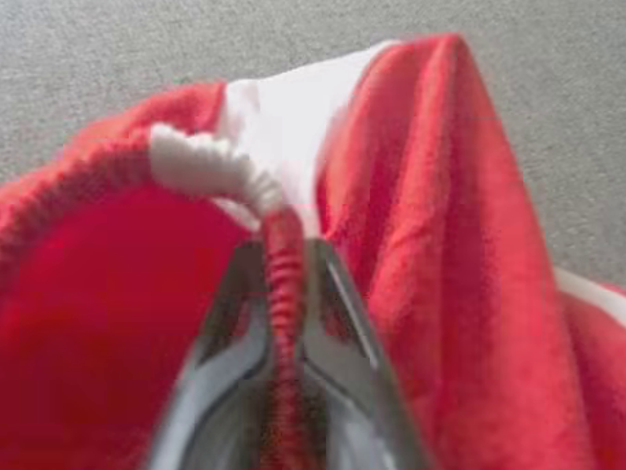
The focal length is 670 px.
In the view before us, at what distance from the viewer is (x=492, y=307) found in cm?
12.0

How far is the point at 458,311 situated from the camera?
0.394 ft

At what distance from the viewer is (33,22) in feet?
0.545

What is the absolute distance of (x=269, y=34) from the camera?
177 millimetres

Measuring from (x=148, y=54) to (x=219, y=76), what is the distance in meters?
0.019

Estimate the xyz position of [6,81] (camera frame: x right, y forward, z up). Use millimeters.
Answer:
(-73, 154, 37)

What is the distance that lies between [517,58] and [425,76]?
0.245 ft

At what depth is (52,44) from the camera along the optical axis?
6.40 inches

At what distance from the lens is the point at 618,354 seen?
0.410 ft

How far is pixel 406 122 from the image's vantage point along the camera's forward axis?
0.127m

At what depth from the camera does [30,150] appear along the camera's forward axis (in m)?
0.145

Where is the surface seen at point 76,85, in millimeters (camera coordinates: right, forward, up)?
(-57, 157, 36)

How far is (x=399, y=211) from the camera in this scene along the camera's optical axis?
119 mm

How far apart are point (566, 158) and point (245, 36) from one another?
0.090 metres

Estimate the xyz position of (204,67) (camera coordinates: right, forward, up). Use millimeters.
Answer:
(-27, 167, 43)
